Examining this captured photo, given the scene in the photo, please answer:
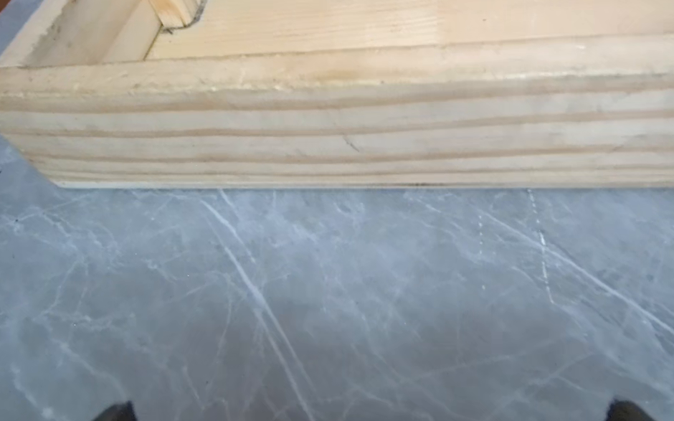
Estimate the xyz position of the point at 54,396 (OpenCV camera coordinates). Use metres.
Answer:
(-0.091, 0.055, 0.171)

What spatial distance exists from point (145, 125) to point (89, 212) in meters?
0.057

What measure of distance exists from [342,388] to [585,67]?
0.114 metres

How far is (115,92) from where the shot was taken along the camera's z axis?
0.536ft

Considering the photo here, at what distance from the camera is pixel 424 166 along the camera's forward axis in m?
0.168

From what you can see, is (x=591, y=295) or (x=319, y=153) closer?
(x=591, y=295)

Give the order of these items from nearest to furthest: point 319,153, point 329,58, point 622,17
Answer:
1. point 329,58
2. point 319,153
3. point 622,17

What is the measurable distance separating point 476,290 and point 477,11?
130 millimetres

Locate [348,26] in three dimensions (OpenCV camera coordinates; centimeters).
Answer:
(0.6, -8.5, 23.1)

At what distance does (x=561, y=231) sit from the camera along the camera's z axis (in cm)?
16.1

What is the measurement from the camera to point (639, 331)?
141 mm

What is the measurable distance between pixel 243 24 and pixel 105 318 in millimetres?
146

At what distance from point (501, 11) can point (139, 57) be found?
0.180 meters

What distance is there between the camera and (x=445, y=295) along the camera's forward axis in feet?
0.522

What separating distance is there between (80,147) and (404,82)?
0.128 meters

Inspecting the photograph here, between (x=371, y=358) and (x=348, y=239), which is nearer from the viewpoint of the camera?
(x=371, y=358)

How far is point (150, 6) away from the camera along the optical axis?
0.250 m

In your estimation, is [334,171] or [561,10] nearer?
[334,171]

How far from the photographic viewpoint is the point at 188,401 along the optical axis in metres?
0.160

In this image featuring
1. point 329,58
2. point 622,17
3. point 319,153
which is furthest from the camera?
point 622,17

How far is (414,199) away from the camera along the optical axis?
17.9 cm

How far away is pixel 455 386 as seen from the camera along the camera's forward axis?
5.71 inches

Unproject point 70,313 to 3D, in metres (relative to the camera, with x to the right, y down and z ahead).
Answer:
(-0.095, 0.033, 0.186)
